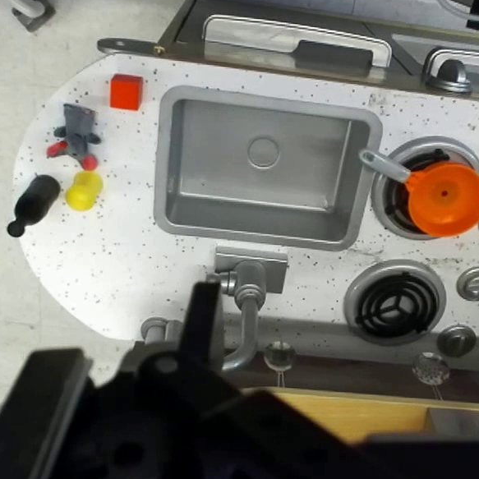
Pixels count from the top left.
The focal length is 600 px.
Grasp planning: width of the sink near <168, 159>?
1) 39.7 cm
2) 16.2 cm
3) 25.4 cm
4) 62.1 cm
3) 25.4 cm
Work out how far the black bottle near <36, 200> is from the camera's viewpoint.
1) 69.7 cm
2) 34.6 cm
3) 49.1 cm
1) 69.7 cm
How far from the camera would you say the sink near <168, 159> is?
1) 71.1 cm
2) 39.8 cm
1) 71.1 cm
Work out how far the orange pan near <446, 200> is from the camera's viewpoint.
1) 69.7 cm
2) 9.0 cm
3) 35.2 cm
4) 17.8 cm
1) 69.7 cm
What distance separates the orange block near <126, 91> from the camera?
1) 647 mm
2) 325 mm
1) 647 mm
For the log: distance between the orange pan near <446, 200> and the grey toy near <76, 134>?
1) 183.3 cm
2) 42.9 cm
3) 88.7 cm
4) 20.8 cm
2) 42.9 cm
